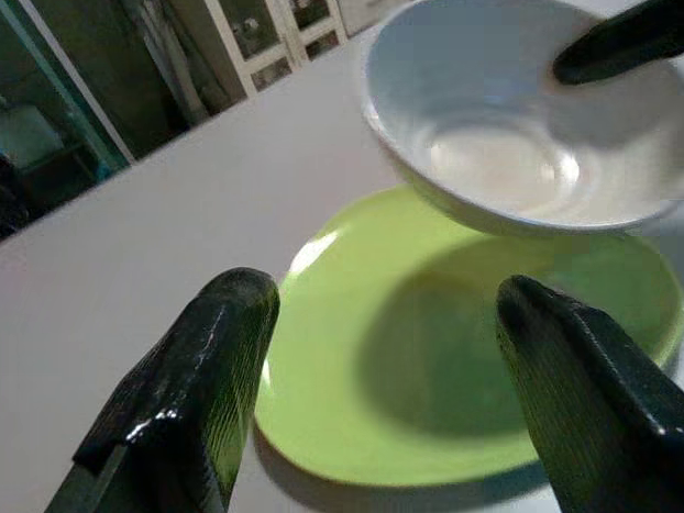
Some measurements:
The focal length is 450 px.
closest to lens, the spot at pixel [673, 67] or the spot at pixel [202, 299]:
the spot at pixel [202, 299]
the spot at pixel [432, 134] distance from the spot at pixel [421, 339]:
11 cm
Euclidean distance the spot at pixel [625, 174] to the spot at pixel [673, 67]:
5 cm
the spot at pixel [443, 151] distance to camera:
24 cm
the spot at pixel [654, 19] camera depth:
20 cm
